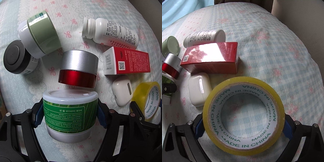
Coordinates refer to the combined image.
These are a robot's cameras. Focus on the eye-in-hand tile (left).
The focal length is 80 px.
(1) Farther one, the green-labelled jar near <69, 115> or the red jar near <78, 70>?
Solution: the red jar
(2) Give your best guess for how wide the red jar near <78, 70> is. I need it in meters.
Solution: 0.047 meters
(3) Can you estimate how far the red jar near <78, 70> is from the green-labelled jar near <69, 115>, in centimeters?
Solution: 4.7 centimeters
